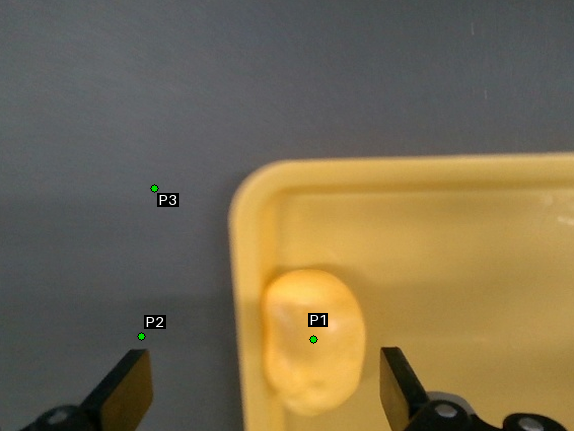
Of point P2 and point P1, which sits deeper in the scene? point P2
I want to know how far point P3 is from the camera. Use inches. 10.1 in
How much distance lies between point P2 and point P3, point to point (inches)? 4.3 in
